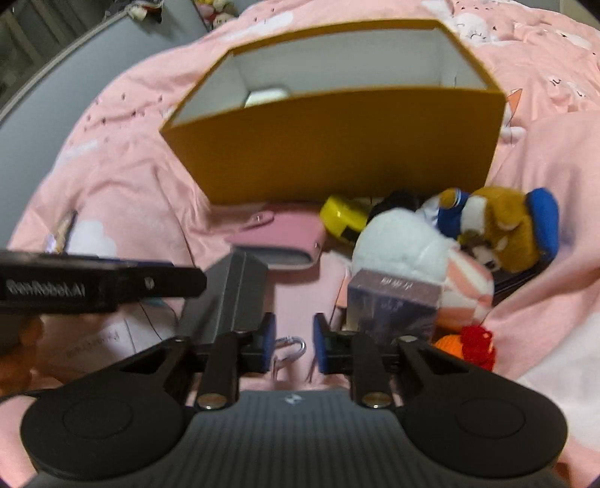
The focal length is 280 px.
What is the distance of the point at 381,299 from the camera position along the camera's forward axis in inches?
5.07

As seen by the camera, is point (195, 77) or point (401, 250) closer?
point (401, 250)

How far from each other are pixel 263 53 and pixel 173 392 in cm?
36.4

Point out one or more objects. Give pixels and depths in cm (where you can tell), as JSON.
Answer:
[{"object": "grey box", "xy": [225, 297]}, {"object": "small purple-grey carton", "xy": [394, 304], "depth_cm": 12.6}, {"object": "small silver clip", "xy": [289, 349]}, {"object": "cardboard box", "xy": [338, 150], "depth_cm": 17.9}]

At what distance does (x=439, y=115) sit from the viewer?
0.136 m

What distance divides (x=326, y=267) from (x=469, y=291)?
10.7 cm

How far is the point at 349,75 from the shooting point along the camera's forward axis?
0.298 m

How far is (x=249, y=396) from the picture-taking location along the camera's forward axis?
5.8cm

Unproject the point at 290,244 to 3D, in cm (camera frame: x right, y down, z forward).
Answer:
(-0.6, -0.6, 18.7)

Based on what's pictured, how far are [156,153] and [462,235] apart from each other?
0.355m

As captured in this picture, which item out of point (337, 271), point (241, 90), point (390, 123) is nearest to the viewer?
point (390, 123)

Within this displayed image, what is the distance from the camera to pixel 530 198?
102 millimetres

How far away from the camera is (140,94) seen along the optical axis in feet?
1.394

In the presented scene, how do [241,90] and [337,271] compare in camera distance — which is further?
[241,90]

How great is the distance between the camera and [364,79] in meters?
0.298

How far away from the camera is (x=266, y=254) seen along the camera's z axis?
0.653ft

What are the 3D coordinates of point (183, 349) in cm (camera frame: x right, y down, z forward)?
(-3.5, 2.9, 7.7)

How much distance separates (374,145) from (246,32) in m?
0.481
